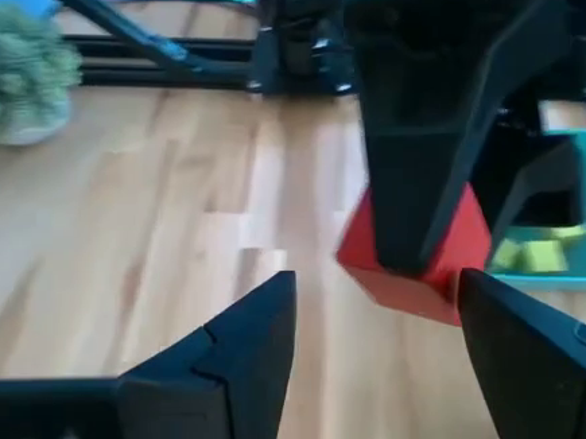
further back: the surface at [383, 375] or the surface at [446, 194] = surface at [383, 375]
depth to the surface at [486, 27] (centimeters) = 11.1
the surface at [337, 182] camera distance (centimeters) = 48.0
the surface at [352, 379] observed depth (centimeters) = 37.1
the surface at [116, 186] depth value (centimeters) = 49.6
